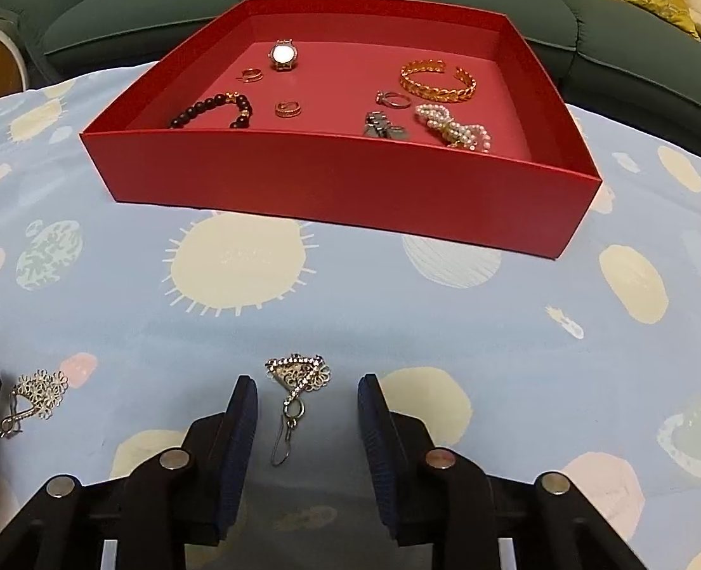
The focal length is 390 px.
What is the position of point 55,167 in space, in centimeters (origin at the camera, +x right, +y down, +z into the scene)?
(-21.5, -8.8, 21.9)

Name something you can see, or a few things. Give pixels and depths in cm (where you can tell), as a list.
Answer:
- dark bead bracelet [212, 109]
- gold chain bangle [438, 83]
- red tray [336, 183]: 15.7 cm
- triangular rhinestone earring [297, 374]: 13.7 cm
- watch [283, 56]: 27.1 cm
- flower-cluster earring [40, 392]: 12.5 cm

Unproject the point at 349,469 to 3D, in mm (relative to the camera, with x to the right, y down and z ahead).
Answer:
(1, 60, 118)

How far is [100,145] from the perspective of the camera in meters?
0.154

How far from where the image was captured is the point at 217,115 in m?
0.238

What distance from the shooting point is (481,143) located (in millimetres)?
193

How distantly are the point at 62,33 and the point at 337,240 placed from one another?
1188 millimetres

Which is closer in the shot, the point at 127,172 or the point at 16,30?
the point at 127,172

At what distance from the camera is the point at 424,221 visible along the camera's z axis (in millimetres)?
166

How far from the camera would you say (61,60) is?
77.1cm

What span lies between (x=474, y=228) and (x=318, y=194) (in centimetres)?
6.9

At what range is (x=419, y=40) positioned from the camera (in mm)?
298

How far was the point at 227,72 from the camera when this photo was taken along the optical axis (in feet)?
0.924

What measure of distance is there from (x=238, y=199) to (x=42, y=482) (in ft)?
0.507

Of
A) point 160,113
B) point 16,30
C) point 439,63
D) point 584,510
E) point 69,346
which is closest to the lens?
point 584,510

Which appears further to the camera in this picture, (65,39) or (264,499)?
(65,39)

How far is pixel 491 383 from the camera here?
135 millimetres

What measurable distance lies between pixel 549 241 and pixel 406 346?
0.270 feet
